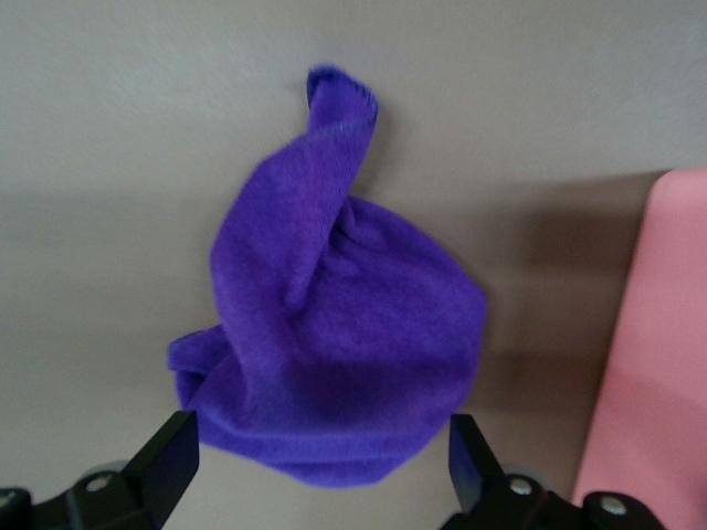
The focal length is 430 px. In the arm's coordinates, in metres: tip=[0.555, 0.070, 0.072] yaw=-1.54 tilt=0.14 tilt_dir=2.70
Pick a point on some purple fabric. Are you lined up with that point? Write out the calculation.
Purple fabric: at (337, 363)
Spot straight below the gripper: (341, 356)
Gap right in the picture: about -0.002 m
Gap up in the picture: about -0.003 m
Picture right, in the arm's axes = (cos(yaw), sin(yaw)) = (cos(-1.54), sin(-1.54)) = (0.031, -1.000)
Picture up, in the arm's axes = (-sin(yaw), cos(yaw)) = (1.000, 0.031)
Move = gap right * picture right + gap up * picture up = -0.002 * (0.031, -1.000) + (-0.003) * (1.000, 0.031) = (-0.003, 0.002) m
Target = tip + move = (0.555, 0.070) + (-0.003, 0.002) = (0.552, 0.072) m
Distance to move = sqrt((-0.003)^2 + 0.002^2) = 0.004 m
Lined up (within 0.02 m)? 0.004 < 0.02, so yes
